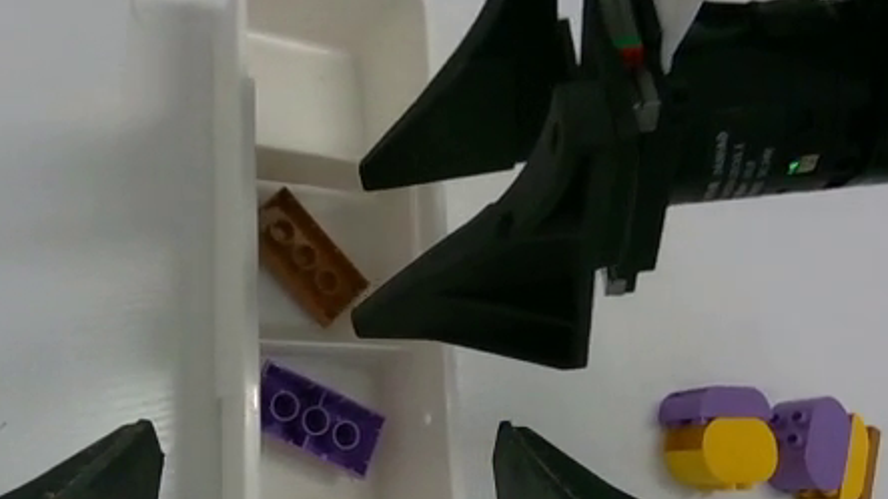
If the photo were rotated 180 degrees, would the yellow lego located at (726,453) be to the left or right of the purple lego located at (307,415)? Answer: Left.
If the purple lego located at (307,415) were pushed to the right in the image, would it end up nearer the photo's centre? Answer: Yes.
